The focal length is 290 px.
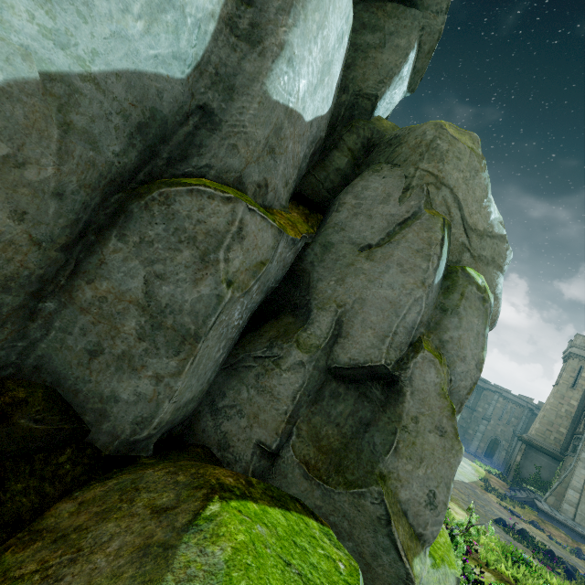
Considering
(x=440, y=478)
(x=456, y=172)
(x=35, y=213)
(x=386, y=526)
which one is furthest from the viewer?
(x=456, y=172)

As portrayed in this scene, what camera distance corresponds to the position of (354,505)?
3.93 metres

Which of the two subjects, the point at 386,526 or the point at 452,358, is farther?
the point at 452,358

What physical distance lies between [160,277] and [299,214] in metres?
3.97

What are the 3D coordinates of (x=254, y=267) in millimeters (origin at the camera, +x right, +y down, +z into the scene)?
(-543, -360, 4188)

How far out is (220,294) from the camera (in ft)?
12.2

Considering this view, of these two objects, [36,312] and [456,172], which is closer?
[36,312]

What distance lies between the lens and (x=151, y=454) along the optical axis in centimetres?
386

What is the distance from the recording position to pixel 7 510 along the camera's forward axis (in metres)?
2.54

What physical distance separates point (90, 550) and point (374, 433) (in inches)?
139

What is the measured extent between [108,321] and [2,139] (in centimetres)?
189

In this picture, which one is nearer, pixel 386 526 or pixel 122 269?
pixel 122 269

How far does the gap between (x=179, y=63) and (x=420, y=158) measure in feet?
14.9

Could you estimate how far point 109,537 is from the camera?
2.34 m

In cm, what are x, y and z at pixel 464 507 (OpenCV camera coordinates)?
(903, 1128, 1533)

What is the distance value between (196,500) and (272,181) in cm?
462

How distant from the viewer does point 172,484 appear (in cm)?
279

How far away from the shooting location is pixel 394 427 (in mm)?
4285

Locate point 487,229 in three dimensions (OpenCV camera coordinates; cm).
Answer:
(408, -131, 612)

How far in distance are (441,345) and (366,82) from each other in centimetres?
664

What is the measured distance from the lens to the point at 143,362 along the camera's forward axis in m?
3.50

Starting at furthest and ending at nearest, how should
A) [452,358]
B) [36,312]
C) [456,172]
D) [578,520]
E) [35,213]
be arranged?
1. [578,520]
2. [456,172]
3. [452,358]
4. [36,312]
5. [35,213]

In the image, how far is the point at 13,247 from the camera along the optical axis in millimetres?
2715
